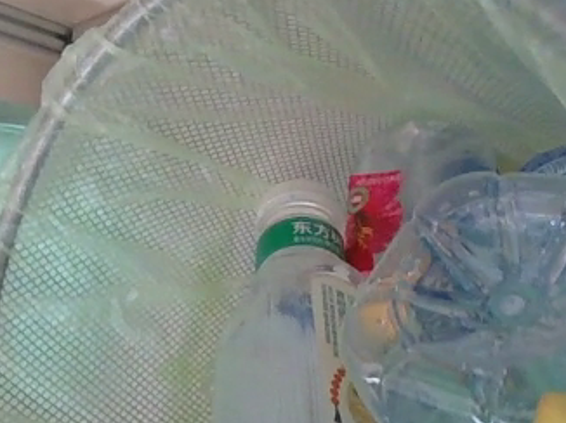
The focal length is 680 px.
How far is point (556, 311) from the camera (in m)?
0.120
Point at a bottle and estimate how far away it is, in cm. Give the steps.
Pixel: (410, 158)
Endpoints: (347, 224), (464, 128)
Size in pixels = sqrt((464 - 347)^2 + (224 - 128)^2) = 151 px
True size ≈ 6.4 cm
Depth = focal length * true size / size in pixels = 680 * 6.4 / 151 = 28.8 cm
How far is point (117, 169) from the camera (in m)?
0.272
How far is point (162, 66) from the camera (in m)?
0.239
